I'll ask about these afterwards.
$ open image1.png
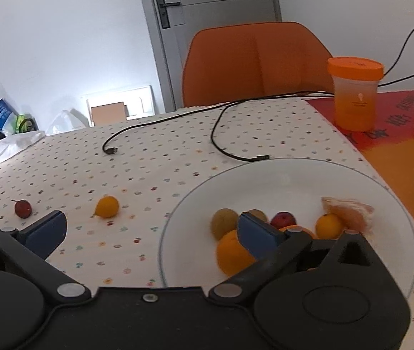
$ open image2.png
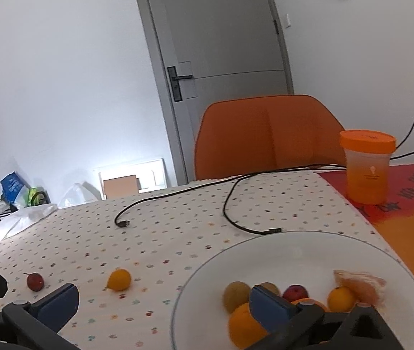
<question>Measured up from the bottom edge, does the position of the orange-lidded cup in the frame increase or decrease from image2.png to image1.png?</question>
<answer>increase</answer>
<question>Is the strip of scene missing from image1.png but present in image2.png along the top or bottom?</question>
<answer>top</answer>
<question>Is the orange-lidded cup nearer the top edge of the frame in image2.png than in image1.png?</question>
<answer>no</answer>
